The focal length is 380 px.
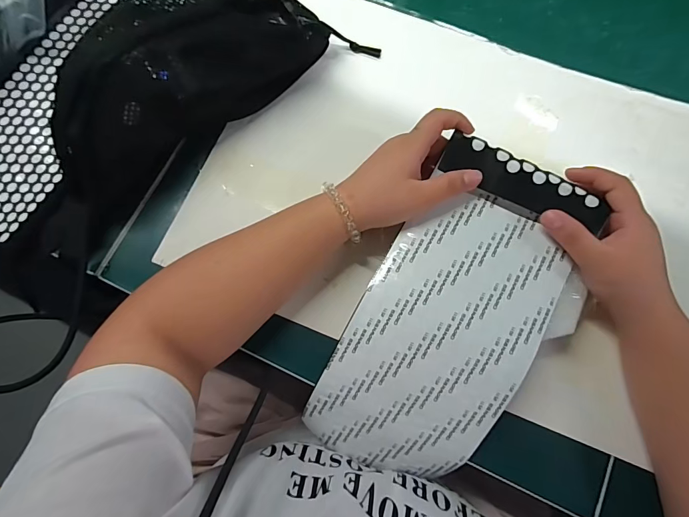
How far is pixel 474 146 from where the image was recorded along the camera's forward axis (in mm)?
305

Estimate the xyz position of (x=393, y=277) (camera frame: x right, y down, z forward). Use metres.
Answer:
(0.040, 0.015, 0.305)

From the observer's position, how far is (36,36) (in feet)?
1.208

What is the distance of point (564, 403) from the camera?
317mm

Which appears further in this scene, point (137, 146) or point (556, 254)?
point (137, 146)

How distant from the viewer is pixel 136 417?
221 mm

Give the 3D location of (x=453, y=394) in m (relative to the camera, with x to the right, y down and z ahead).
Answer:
(0.086, 0.107, 0.295)

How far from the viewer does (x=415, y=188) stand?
0.290 m

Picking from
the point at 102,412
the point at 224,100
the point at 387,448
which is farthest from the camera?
the point at 224,100

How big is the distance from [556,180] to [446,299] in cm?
12.8

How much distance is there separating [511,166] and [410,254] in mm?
107

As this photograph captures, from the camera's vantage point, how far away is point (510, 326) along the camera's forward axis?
0.292 meters

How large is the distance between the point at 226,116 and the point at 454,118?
21.9 centimetres

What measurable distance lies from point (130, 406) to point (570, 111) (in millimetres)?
455

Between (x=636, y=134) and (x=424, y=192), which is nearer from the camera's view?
(x=424, y=192)

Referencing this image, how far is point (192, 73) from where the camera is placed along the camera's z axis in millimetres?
345

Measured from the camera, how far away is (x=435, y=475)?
325 mm

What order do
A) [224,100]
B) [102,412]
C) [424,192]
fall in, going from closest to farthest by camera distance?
[102,412]
[424,192]
[224,100]

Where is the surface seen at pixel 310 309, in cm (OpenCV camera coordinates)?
(-3.1, 4.6, 33.8)

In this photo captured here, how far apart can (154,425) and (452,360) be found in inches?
8.28

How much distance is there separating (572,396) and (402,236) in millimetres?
198

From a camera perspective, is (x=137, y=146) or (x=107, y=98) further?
(x=137, y=146)

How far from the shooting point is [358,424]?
0.322 meters
